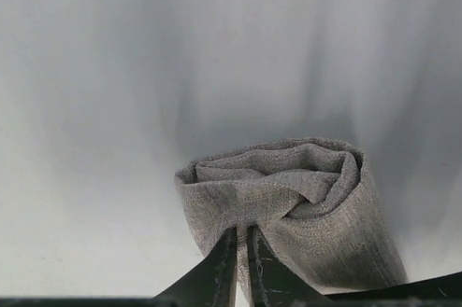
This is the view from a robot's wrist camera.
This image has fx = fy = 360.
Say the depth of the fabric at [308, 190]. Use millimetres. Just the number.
137
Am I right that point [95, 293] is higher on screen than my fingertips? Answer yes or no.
No
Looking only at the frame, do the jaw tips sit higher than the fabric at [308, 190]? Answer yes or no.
No
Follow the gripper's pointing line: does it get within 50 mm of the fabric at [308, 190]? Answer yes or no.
Yes
